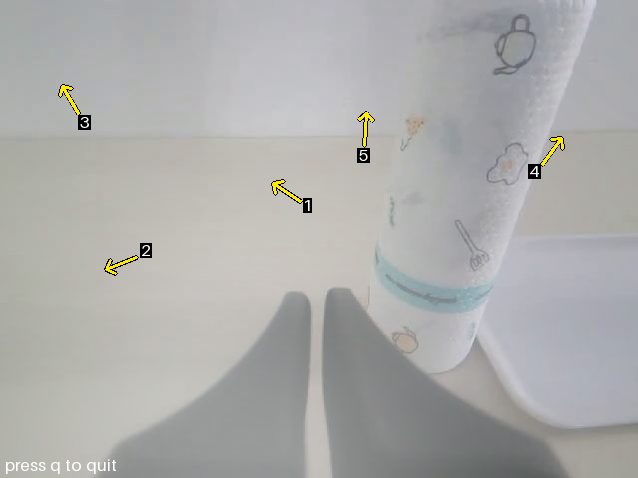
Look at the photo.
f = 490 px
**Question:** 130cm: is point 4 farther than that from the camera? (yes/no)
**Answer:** no

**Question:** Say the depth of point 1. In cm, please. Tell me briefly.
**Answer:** Roughly 57.3cm.

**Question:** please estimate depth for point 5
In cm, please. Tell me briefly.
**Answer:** 67.7cm.

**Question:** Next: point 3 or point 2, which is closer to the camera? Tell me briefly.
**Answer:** Point 2 is closer.

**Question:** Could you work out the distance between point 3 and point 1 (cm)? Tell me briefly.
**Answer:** Close to 29.4cm.

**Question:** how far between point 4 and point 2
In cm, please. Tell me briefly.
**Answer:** About 62.9cm.

